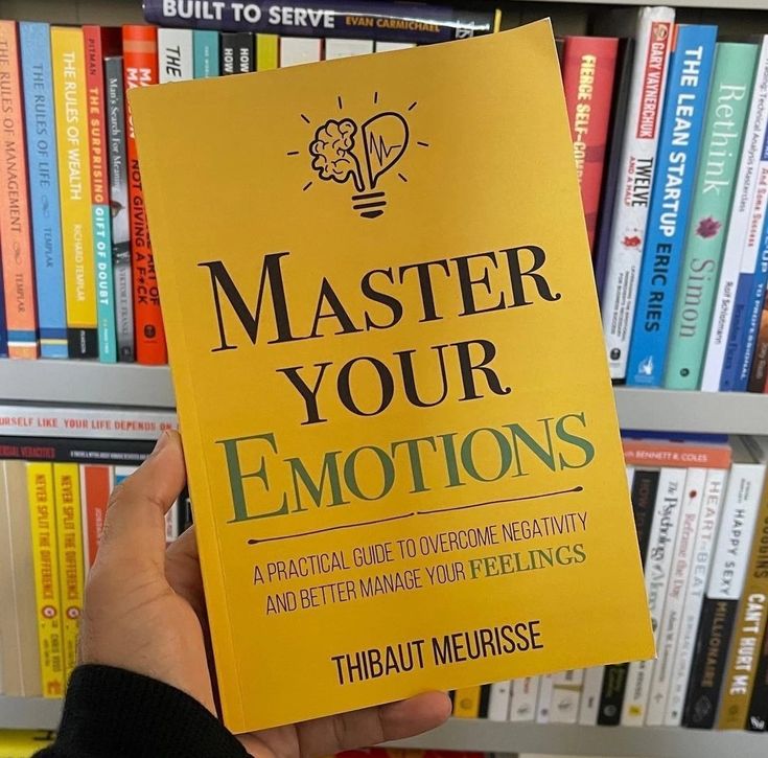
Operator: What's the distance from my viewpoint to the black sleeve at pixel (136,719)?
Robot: It's 51.4 centimeters away.
